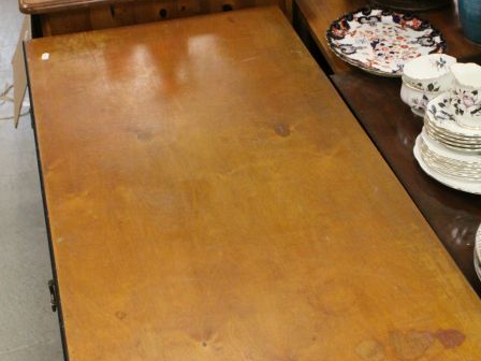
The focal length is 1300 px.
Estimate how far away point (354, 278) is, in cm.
194.4
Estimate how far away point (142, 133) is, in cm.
221.3
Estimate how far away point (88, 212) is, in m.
2.057
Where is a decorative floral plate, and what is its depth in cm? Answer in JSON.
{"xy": [382, 40], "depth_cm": 246.5}
